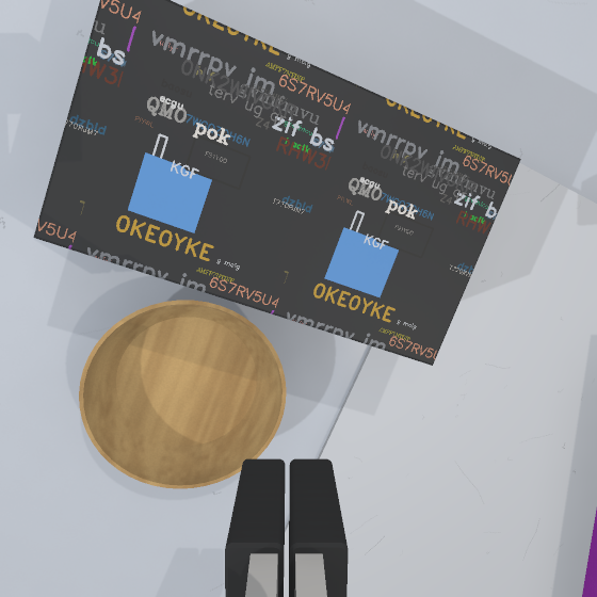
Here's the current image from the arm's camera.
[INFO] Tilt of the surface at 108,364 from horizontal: 55 deg
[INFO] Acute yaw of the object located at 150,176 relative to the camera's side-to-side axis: 21 deg
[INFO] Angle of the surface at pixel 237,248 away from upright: 90 deg
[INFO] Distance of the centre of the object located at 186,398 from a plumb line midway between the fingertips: 30 mm
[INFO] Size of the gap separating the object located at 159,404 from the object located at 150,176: 9 mm
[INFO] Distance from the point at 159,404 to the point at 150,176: 101 mm
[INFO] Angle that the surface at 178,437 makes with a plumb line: 90 deg
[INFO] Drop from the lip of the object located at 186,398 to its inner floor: 15 mm
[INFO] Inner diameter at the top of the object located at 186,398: 74 mm
